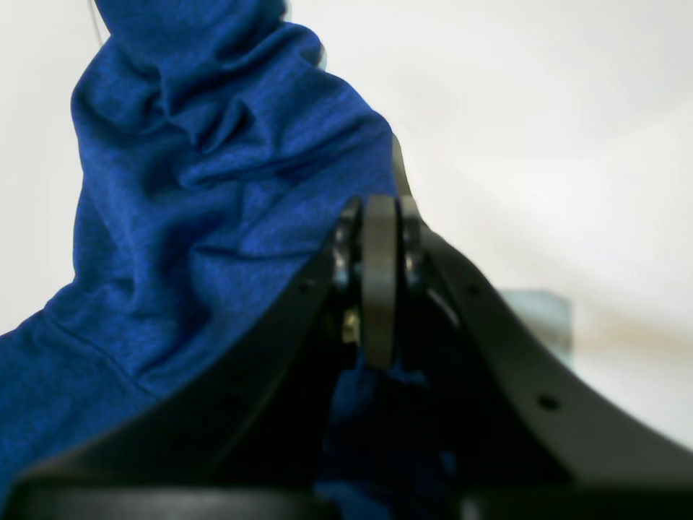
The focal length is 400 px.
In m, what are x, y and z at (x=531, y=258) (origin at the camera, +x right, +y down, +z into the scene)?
(0.067, -0.001, 0.137)

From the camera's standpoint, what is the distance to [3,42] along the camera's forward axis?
19.9cm

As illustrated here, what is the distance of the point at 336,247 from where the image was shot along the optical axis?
0.319 feet

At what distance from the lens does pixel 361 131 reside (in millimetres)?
142

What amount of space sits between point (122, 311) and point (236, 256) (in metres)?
0.051

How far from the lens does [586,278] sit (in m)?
0.132

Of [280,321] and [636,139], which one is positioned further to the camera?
[636,139]

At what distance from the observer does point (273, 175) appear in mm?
147

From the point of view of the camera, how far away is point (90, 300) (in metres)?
0.167

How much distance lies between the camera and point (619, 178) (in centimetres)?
12.9

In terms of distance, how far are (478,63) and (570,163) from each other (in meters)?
0.050

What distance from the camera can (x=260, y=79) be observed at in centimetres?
14.6

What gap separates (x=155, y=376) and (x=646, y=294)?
17.8 cm

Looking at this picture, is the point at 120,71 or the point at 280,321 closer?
the point at 280,321

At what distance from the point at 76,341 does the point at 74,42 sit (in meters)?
0.132

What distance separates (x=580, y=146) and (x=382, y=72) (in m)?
0.078

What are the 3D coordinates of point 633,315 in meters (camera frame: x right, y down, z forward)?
(0.100, 0.020, 0.128)

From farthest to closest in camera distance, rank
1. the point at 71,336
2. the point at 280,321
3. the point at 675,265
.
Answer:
the point at 71,336, the point at 675,265, the point at 280,321

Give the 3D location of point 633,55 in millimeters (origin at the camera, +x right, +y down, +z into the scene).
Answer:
(101, -72, 129)

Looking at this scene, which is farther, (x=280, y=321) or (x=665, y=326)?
(x=665, y=326)

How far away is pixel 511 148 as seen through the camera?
0.456 ft

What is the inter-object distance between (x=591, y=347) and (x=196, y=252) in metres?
0.145

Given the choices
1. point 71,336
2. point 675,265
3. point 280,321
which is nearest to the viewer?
point 280,321
